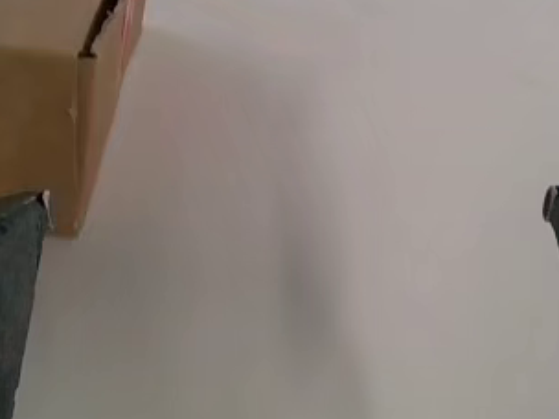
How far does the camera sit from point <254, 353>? 187 mm
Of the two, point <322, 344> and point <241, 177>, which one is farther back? point <241, 177>
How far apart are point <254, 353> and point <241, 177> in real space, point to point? 74 mm
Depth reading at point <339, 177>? 254 mm
